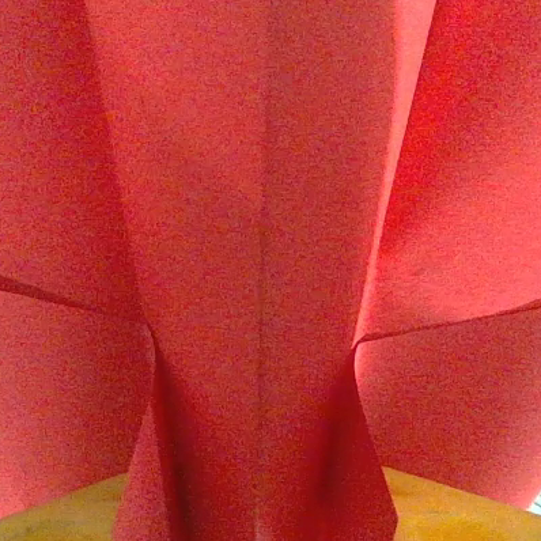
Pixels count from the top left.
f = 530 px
| pre-approach gripper alignment for the paper plane near <263, 166> (cm) | right by 0.0, then up by 5.7 |
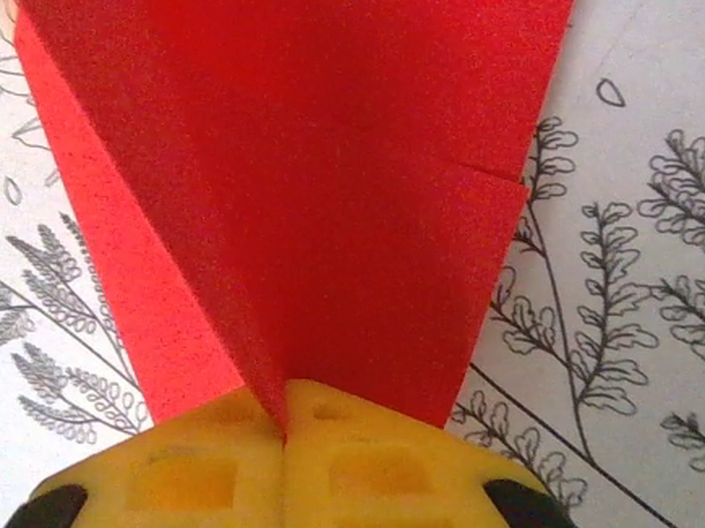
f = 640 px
| pre-approach gripper alignment for the red sheet near <303, 75> (cm) | right by 0.3, then up by 4.4 |
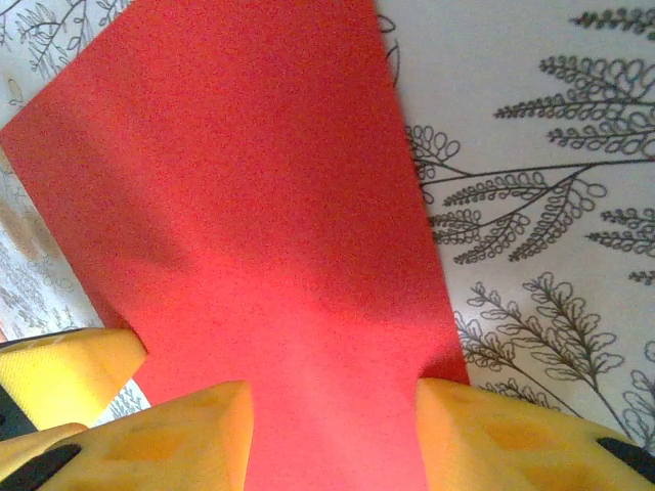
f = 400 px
| pre-approach gripper alignment for the sheet near <257, 205> (cm) | left by 1.9, then up by 4.0 |
